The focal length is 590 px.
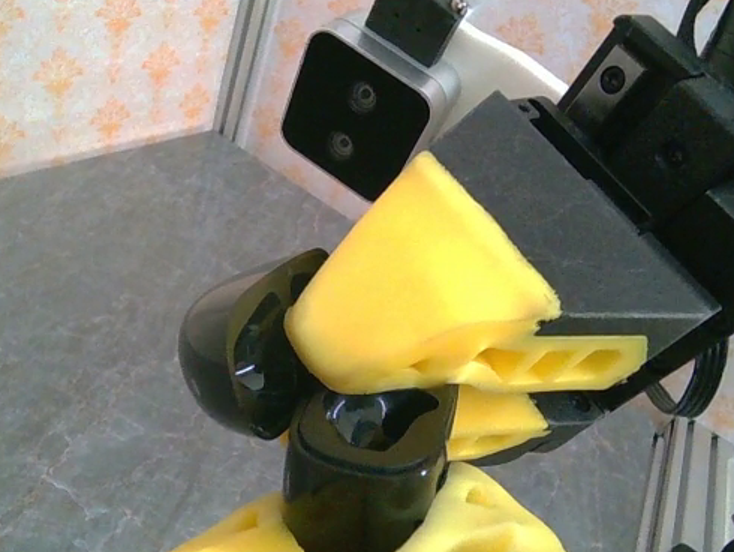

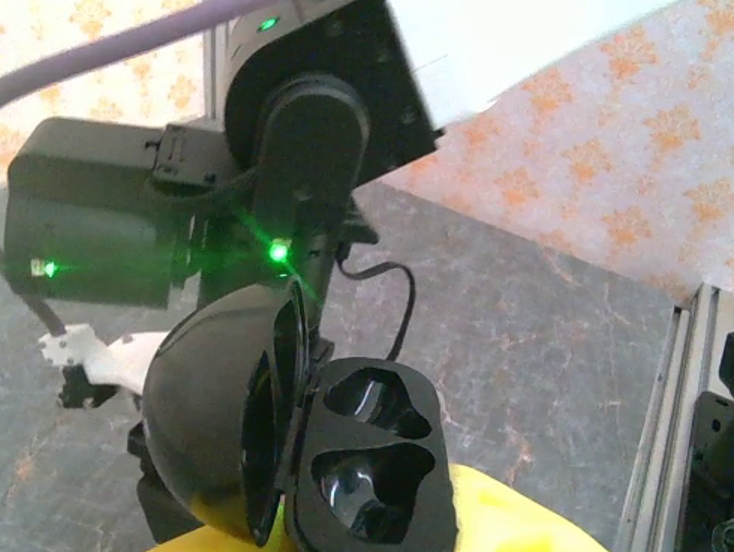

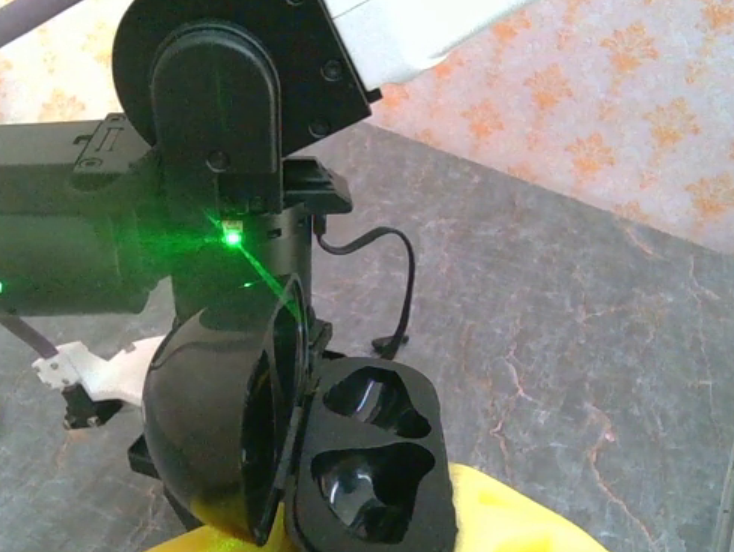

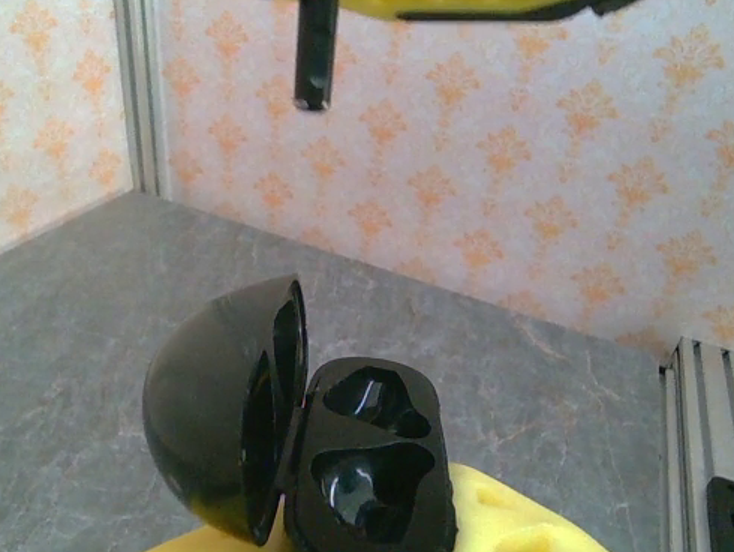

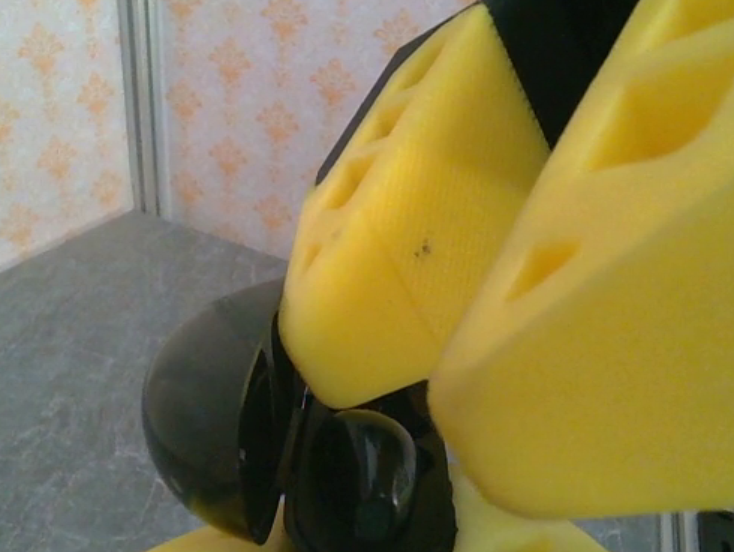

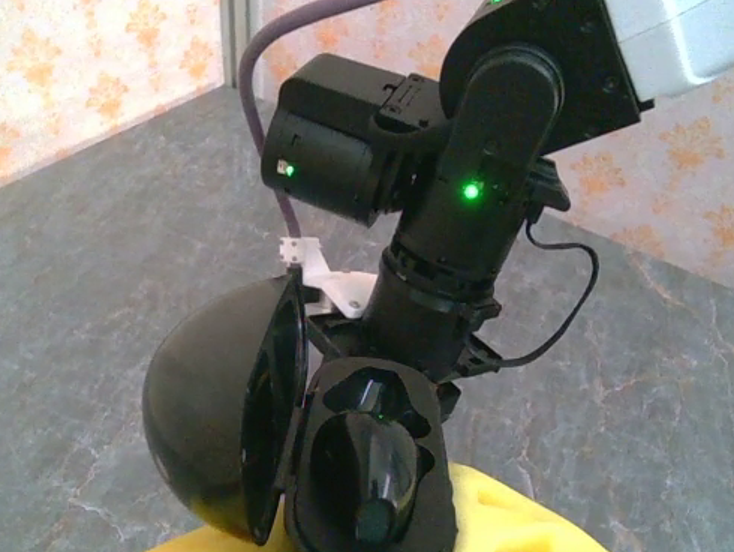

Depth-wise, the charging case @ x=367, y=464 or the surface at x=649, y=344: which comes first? The charging case @ x=367, y=464
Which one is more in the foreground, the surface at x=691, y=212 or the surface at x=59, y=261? The surface at x=59, y=261
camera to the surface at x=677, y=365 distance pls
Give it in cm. Roughly 49.1 centimetres
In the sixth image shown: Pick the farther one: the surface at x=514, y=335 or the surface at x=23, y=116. The surface at x=23, y=116
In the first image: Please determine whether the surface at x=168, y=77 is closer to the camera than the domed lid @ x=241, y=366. No
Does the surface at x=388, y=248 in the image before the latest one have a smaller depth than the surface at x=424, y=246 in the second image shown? Yes
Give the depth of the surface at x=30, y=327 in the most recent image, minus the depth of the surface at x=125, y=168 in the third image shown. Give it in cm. 25.0 centimetres
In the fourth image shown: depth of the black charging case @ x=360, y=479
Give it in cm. Roughly 7.7 centimetres
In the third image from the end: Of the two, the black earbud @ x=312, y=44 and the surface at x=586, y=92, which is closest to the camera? The black earbud @ x=312, y=44
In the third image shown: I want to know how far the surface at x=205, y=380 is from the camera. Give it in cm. Roughly 6.3 centimetres
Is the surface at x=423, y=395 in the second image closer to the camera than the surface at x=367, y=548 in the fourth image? No
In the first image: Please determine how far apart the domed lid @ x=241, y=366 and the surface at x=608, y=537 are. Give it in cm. Roughly 53.5 centimetres
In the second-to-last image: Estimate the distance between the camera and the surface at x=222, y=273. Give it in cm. Roughly 71.2 centimetres
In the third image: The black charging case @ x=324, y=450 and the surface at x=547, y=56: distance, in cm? Roughly 71.5 centimetres
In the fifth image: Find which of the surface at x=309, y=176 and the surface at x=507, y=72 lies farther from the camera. The surface at x=309, y=176
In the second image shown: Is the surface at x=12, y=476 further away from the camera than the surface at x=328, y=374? Yes
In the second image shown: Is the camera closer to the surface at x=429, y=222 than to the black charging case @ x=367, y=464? No
